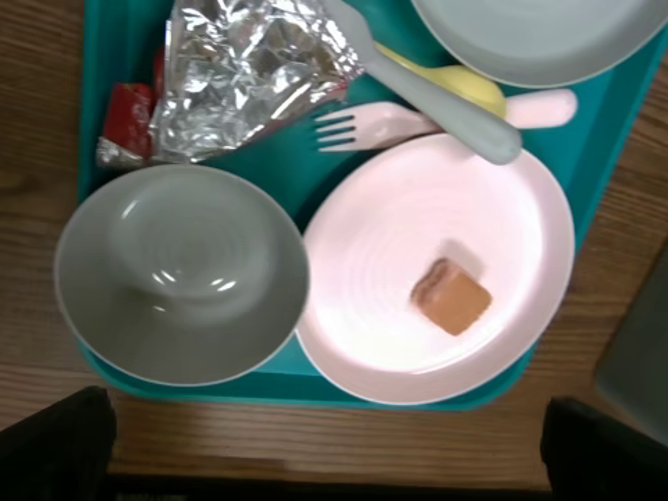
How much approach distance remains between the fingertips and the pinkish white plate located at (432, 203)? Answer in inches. 7.6 inches
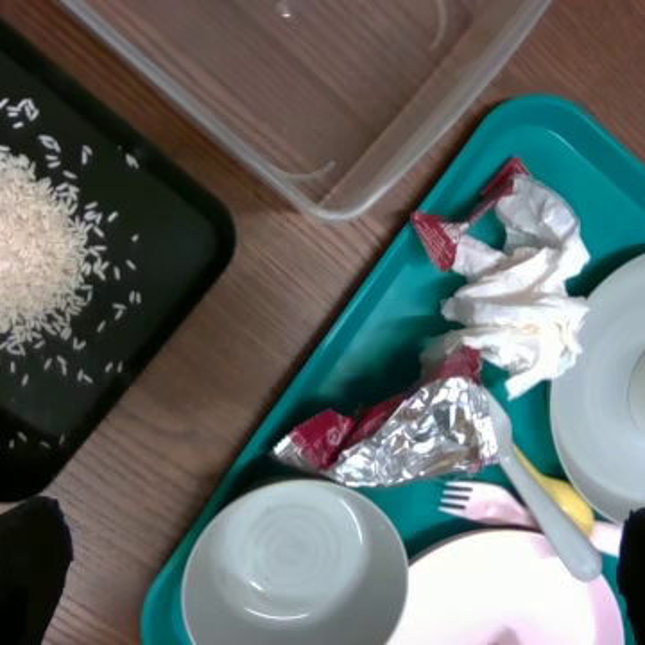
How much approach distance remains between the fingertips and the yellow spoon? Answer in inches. 8.2 inches
